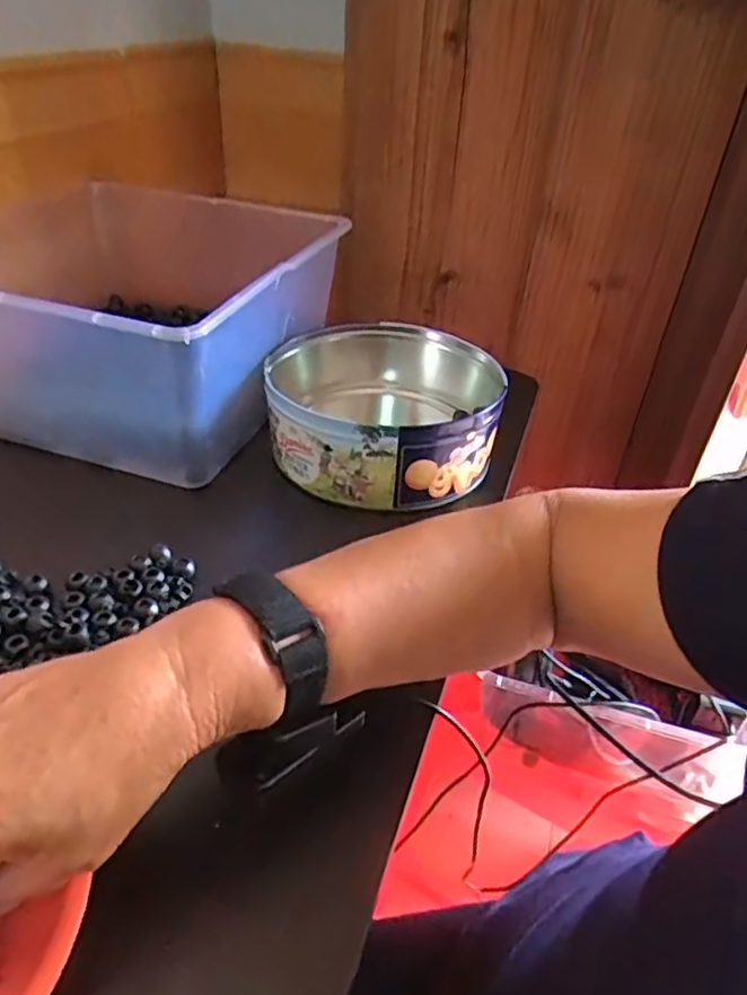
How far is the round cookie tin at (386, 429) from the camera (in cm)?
56.9
